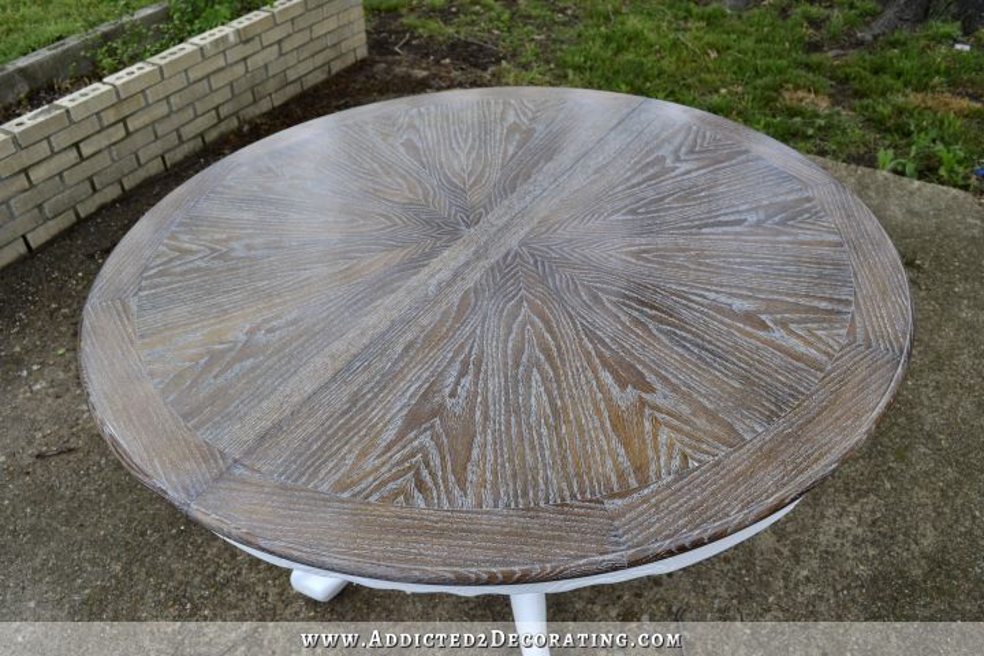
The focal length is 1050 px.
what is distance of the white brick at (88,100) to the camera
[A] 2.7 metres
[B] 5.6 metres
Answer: A
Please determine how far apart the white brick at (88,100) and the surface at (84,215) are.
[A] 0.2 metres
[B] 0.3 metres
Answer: B
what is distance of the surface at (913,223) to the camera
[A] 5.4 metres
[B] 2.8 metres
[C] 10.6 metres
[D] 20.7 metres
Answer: B
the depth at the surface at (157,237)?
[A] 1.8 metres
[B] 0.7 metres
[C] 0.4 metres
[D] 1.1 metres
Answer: A
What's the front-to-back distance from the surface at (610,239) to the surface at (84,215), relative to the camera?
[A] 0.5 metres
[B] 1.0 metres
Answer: B
